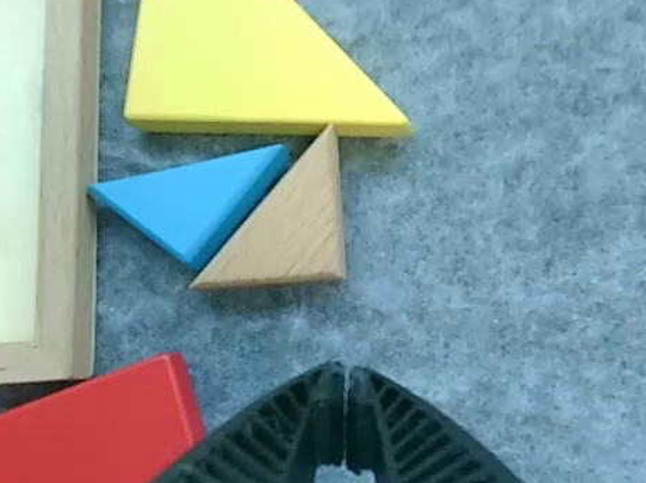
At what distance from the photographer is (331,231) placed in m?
0.139

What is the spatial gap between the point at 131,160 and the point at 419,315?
0.081 metres

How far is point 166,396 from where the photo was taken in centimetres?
13.9

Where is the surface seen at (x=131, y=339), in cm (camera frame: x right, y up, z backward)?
(-4.5, -2.3, -15.3)

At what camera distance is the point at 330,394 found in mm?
116

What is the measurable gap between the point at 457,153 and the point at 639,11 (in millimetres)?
56

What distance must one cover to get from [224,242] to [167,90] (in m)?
0.039

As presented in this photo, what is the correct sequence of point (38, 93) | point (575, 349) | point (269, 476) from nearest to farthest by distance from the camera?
point (269, 476)
point (575, 349)
point (38, 93)

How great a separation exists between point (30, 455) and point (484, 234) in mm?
111

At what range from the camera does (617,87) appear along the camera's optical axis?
14.6 cm

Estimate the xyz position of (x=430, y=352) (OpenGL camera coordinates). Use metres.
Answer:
(0.024, -0.025, -0.140)

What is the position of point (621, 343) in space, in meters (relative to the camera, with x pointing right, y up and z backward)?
(0.065, -0.022, -0.133)

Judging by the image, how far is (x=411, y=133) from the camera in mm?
152

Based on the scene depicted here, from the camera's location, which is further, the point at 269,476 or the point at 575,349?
the point at 575,349

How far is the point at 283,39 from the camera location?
153 mm

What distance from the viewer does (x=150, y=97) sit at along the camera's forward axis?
15.6 cm

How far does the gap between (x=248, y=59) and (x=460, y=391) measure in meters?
0.091

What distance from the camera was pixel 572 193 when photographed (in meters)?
0.142

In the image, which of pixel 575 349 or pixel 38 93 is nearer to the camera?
pixel 575 349

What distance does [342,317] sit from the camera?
0.475ft

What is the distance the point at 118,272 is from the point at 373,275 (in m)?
0.061

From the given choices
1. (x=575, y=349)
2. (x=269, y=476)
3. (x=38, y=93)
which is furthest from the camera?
(x=38, y=93)
